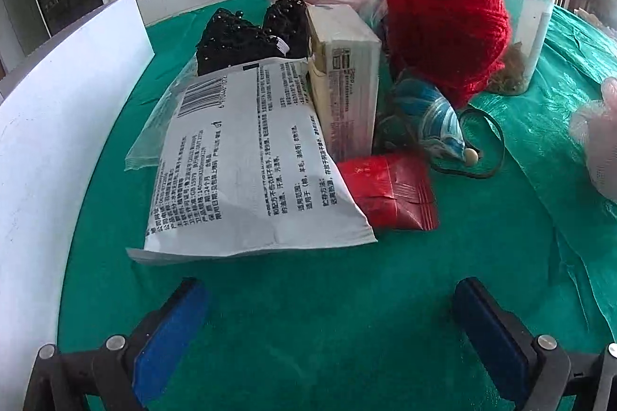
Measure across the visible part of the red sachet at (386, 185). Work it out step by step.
True size ≈ 3.4 cm
Edge pixels: (381, 155), (394, 228)
Size in pixels = sqrt((394 - 381)^2 + (228 - 155)^2) = 74 px
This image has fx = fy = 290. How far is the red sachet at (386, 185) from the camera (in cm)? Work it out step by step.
Distance = focal length * true size / size in pixels = 290 * 3.4 / 74 = 13.3 cm
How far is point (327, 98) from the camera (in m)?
0.13
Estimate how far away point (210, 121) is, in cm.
12.9
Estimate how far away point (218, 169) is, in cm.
11.3
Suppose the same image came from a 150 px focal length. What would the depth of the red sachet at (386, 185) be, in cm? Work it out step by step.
Distance = focal length * true size / size in pixels = 150 * 3.4 / 74 = 6.9 cm
